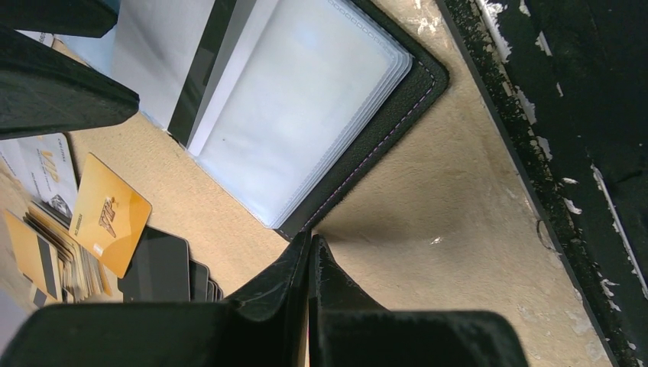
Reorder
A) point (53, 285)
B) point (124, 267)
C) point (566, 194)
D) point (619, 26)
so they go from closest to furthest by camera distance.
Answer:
point (619, 26) < point (566, 194) < point (124, 267) < point (53, 285)

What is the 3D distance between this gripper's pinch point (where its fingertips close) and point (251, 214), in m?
0.038

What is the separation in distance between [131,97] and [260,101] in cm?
4.4

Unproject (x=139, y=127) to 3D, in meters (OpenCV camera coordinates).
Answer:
(-0.100, -0.031, 0.172)

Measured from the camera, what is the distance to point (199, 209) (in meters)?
0.183

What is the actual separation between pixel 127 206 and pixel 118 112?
121mm

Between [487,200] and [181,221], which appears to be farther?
[181,221]

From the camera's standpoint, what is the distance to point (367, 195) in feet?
0.431

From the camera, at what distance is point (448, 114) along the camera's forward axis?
0.340 feet

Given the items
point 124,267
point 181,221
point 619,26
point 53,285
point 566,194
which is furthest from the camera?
point 53,285

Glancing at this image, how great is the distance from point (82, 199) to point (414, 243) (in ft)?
0.741

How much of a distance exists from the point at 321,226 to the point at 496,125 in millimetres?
83

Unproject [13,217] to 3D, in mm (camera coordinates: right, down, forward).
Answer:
(-245, 24, 252)

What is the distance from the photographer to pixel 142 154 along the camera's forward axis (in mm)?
182

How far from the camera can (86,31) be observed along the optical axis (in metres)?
0.129

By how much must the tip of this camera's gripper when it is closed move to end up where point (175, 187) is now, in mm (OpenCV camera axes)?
(-79, -23, 36)

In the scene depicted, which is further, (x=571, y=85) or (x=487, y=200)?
(x=487, y=200)

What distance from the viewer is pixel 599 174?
0.091 metres

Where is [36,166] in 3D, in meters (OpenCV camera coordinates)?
(-0.211, -0.014, 0.234)

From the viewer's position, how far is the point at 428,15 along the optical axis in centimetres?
9.3

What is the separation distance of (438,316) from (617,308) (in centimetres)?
11.5

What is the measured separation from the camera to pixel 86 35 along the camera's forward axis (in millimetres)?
130

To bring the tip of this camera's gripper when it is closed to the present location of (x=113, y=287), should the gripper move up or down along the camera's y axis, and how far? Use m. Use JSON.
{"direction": "down", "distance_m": 0.067}

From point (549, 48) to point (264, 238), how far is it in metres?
0.141

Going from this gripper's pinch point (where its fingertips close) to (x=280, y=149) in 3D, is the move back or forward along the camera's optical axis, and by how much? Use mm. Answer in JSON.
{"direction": "back", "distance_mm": 22}

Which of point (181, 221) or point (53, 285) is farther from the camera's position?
point (53, 285)

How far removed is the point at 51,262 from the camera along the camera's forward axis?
259 mm
